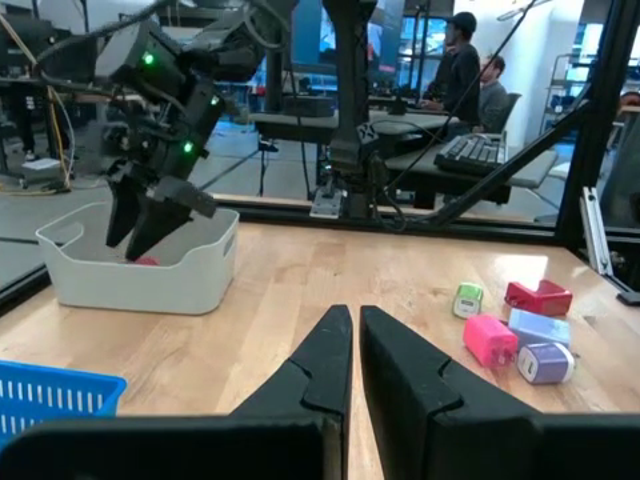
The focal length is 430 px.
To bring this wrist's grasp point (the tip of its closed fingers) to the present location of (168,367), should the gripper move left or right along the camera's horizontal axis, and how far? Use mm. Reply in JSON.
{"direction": "left", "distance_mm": 151}

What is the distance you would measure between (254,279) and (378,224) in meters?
0.292

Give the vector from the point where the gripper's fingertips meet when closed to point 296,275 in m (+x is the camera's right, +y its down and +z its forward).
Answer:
(-0.041, 0.030, 0.497)

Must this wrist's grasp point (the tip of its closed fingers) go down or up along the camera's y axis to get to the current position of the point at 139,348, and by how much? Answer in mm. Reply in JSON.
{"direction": "down", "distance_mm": 88}

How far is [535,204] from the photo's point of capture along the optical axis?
3.213 ft

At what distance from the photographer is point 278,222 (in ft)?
2.616

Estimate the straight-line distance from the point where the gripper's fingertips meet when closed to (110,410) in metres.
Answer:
0.241

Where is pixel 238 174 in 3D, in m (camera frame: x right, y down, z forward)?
(-0.643, -0.515, 3.378)

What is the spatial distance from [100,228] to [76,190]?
10.735 feet

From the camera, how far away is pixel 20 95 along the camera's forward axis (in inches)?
128.49

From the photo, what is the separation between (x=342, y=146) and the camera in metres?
0.720

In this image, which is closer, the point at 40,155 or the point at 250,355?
the point at 250,355

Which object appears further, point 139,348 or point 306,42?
point 306,42

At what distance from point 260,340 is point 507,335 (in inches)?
9.75

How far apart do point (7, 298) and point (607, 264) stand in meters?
0.818

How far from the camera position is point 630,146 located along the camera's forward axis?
1.705m

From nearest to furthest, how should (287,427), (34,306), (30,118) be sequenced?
(287,427) < (34,306) < (30,118)

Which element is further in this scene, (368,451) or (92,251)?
(92,251)

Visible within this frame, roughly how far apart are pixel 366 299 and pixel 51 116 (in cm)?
370.1

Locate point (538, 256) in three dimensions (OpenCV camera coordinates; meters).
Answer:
(0.366, 0.028, 0.727)

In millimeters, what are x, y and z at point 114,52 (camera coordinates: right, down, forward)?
(-197, -179, 409)

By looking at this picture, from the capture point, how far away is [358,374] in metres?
0.398

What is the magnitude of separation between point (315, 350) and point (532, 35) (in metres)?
4.185

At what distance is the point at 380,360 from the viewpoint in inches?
3.25

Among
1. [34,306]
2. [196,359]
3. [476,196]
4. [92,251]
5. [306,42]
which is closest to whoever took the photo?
[196,359]

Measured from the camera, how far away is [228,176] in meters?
3.292

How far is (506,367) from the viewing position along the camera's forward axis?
433mm
